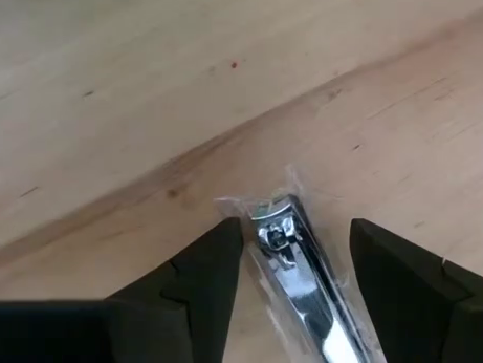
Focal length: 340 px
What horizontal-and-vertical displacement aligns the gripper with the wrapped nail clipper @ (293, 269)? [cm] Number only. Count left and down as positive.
(0.1, 0.9)

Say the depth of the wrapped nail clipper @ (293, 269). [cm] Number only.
10.8

